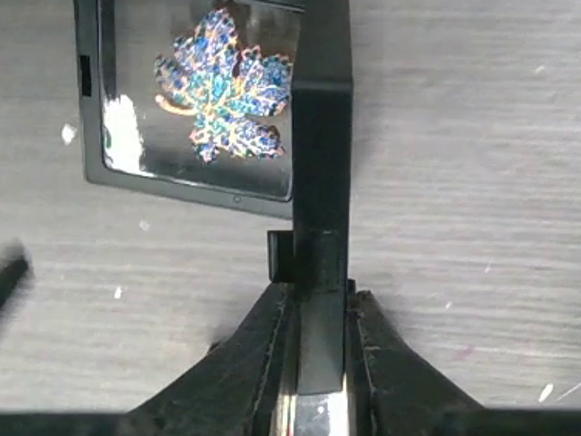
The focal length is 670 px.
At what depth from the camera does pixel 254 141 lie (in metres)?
0.20

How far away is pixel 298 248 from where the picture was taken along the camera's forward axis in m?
0.12

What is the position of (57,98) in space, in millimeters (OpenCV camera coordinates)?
(-70, -36, 206)

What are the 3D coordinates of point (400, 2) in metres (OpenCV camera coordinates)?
(0.029, -0.056, 0.174)

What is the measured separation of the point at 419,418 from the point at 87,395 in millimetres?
230

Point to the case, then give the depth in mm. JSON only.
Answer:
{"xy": [88, 85], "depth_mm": 197}

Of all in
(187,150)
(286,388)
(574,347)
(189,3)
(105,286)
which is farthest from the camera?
(105,286)

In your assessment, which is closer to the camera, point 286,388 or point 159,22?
point 286,388

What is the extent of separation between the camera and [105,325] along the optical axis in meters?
0.25

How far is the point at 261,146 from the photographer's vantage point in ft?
0.65

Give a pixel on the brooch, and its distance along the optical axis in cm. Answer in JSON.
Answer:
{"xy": [221, 84], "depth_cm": 19.0}

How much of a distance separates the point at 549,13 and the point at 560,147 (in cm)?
3.9

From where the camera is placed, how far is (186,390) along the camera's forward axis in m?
0.09

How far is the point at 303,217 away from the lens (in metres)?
0.12

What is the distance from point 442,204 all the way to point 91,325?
0.14m

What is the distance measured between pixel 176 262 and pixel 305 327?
110 millimetres

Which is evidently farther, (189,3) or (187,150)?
(187,150)

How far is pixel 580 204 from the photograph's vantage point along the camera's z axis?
195 mm

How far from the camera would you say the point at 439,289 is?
0.22 m
